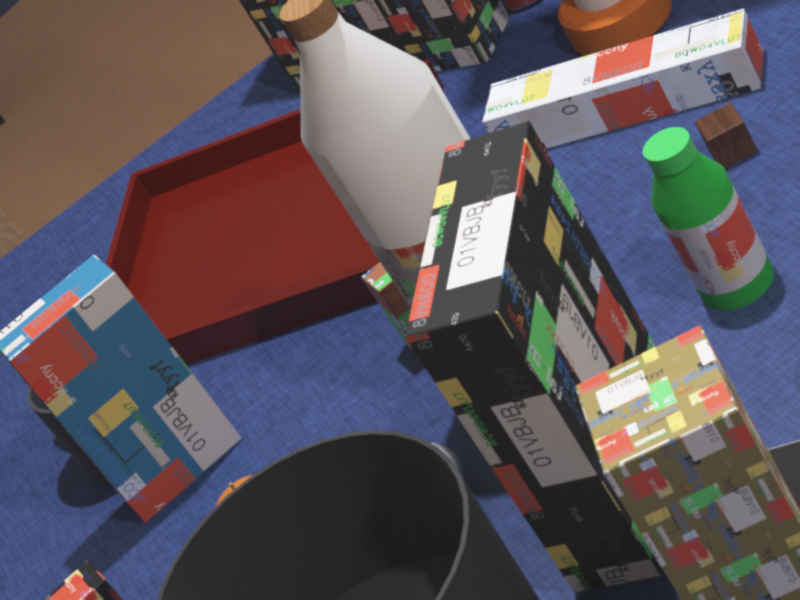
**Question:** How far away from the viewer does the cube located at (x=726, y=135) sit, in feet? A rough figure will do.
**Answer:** 4

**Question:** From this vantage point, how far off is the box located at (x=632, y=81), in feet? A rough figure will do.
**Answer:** 5

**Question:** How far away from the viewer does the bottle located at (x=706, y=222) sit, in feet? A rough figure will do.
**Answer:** 4

